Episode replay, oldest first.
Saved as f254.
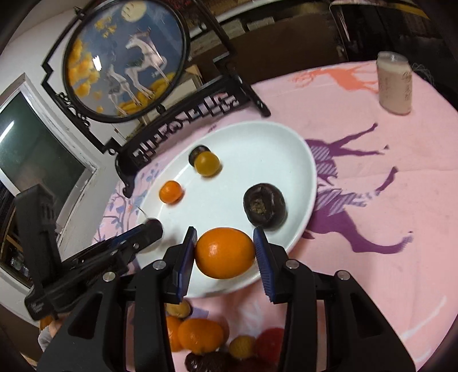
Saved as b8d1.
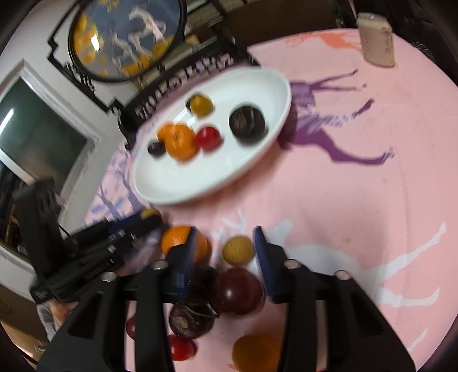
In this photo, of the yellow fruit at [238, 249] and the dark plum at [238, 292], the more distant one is the yellow fruit.
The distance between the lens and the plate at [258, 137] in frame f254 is 247 millimeters.
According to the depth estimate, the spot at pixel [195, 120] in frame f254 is 377 millimeters from the camera.
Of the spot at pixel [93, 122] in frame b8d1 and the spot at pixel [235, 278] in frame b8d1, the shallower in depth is the spot at pixel [235, 278] in frame b8d1.
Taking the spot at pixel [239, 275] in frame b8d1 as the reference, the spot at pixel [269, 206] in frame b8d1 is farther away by 45 millimeters.
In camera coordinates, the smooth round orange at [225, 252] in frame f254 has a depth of 97 millimeters.
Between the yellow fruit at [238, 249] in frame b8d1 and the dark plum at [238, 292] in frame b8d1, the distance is 36 millimeters.
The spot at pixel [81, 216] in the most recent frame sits 928 millimeters from the camera.
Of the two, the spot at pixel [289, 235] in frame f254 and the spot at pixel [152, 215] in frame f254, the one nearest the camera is the spot at pixel [289, 235] in frame f254.
